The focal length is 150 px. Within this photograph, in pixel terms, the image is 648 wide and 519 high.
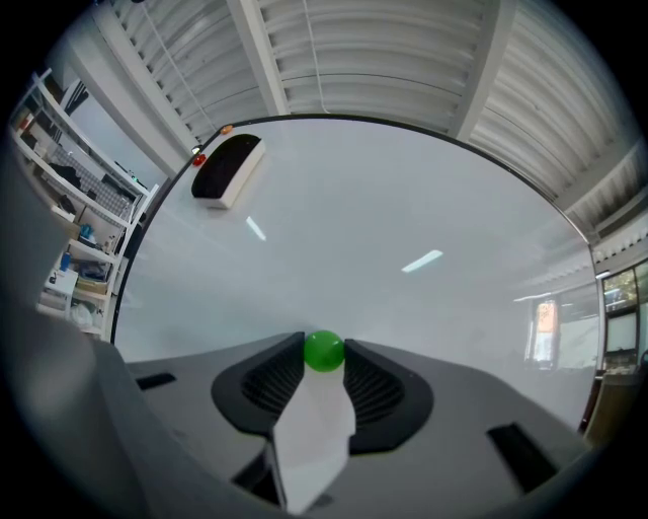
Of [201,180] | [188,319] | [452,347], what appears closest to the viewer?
[452,347]

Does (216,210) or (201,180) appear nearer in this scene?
(201,180)

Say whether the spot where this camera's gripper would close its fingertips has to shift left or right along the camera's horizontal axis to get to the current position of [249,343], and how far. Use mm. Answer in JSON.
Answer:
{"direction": "left", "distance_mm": 54}

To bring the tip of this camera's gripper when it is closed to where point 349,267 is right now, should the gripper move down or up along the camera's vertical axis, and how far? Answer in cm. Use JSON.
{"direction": "up", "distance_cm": 4.5}

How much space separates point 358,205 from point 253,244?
0.365ft

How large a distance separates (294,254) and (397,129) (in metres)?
0.27

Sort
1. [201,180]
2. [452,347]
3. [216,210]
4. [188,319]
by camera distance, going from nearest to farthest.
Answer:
1. [452,347]
2. [188,319]
3. [201,180]
4. [216,210]

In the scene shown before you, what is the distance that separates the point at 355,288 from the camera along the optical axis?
4.70 inches

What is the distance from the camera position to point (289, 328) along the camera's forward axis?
113 millimetres

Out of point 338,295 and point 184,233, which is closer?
point 338,295

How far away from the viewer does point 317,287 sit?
123 mm

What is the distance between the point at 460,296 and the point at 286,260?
6.27 inches

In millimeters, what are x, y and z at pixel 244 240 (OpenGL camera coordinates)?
(-80, 17, -145)

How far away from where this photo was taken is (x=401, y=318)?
10.7cm

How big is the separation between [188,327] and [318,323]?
136 mm

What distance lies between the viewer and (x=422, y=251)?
0.12 m

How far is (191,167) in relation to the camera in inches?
8.75

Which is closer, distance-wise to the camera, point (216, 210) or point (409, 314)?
point (409, 314)

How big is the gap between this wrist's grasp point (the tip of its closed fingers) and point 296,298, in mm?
29

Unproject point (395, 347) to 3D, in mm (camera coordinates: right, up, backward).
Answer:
(55, -68, -101)

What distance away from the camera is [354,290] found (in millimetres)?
119

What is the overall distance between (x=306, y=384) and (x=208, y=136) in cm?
272.9

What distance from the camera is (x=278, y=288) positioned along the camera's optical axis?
0.12 metres

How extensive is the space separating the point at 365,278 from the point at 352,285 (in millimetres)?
12

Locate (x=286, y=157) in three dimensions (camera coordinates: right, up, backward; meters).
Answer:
(-0.050, 0.137, -0.186)

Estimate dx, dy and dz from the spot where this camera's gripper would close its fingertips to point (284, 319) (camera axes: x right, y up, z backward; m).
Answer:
(-0.024, 0.003, -0.010)

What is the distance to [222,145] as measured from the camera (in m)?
0.16
